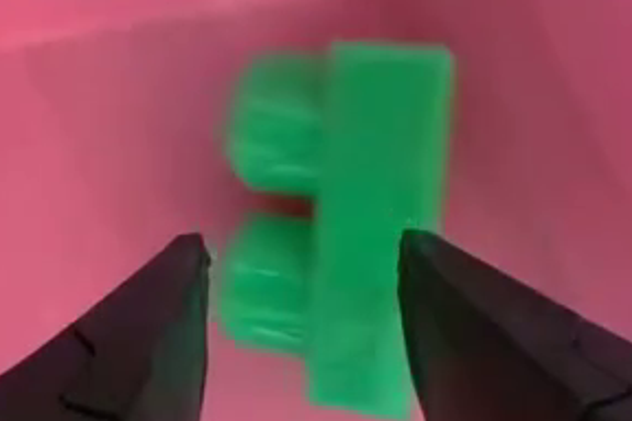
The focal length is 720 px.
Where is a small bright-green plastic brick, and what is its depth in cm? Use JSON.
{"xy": [343, 115], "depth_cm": 13.2}
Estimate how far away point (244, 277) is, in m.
0.146
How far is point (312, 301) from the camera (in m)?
0.137
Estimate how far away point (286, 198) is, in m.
0.162
